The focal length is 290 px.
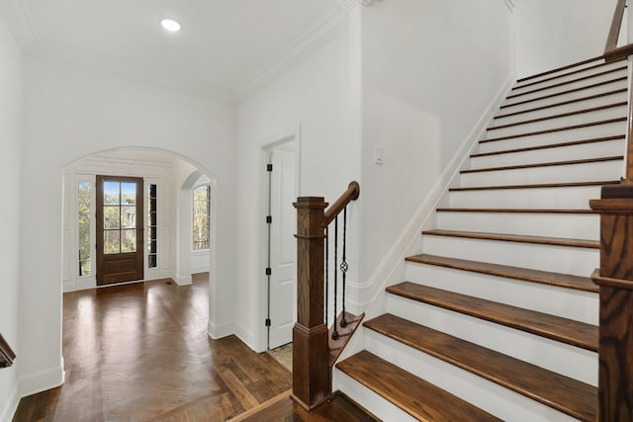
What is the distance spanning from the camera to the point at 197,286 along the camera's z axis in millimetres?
6188

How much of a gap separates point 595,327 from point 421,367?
81 centimetres

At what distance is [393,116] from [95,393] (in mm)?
3421

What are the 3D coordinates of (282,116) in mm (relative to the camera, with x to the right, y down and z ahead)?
(-341, -950, 2932)

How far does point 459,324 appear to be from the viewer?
164cm

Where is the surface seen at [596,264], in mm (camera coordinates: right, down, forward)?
(1514, 288, 1582)

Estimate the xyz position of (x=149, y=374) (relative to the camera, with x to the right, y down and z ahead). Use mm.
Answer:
(-1628, 1594, 2863)

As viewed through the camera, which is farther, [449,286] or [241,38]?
[241,38]

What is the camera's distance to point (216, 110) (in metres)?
3.68

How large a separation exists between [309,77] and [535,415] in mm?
2616

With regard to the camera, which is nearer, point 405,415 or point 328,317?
point 405,415

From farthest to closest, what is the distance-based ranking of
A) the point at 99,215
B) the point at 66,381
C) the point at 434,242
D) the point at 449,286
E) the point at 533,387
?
the point at 99,215
the point at 66,381
the point at 434,242
the point at 449,286
the point at 533,387

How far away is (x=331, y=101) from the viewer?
7.63 ft

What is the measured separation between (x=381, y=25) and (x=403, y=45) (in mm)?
264

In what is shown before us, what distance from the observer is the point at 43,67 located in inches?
104

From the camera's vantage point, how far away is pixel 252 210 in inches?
135

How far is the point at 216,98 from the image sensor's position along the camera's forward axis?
3643mm

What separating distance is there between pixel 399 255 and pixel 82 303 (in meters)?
5.56

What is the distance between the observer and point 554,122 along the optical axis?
111 inches

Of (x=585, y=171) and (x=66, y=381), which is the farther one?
(x=66, y=381)

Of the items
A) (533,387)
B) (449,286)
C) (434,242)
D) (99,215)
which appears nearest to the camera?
(533,387)

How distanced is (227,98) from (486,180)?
3.06 meters

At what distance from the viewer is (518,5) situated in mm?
5090
